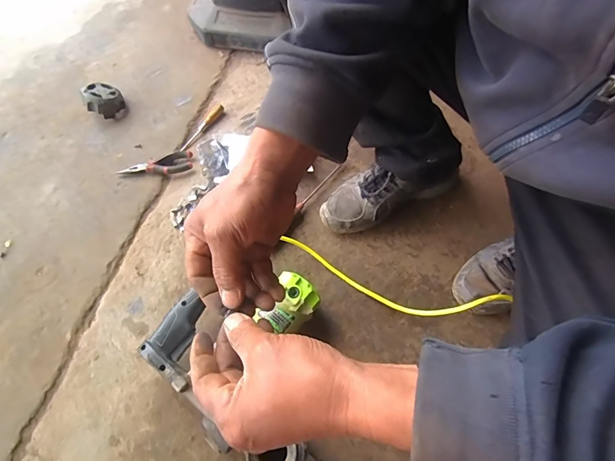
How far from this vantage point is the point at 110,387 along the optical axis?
23.06 inches

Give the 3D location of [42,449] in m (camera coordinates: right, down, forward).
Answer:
(-0.401, 0.332, 0.550)

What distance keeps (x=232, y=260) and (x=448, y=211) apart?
54.8 cm

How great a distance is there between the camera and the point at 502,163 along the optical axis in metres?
0.297

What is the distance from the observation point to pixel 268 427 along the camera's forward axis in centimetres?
24.0

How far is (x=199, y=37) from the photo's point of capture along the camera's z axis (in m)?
0.991

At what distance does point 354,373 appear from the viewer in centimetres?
24.4

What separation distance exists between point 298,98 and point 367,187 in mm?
365

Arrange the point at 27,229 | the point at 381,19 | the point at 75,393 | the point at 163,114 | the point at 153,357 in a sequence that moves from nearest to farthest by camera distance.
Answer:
the point at 381,19 < the point at 153,357 < the point at 75,393 < the point at 27,229 < the point at 163,114

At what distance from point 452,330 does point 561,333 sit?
0.407m

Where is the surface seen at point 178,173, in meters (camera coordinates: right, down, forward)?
(-0.278, -0.123, 0.778)

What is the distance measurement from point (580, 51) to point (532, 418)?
0.649ft

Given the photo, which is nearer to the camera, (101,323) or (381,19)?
(381,19)

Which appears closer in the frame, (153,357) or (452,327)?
(153,357)

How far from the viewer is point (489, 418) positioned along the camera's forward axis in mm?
203

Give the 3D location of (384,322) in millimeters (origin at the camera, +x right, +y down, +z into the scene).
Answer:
(133, 158, 614)

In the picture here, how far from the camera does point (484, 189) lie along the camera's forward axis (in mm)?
741

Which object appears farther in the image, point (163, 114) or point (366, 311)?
point (163, 114)

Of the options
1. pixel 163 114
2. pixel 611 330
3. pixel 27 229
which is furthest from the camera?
pixel 163 114

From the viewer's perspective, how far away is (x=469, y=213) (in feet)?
2.366

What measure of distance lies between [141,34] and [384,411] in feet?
3.801

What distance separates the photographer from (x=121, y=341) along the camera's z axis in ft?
2.026

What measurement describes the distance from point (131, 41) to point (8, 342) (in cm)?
82.2
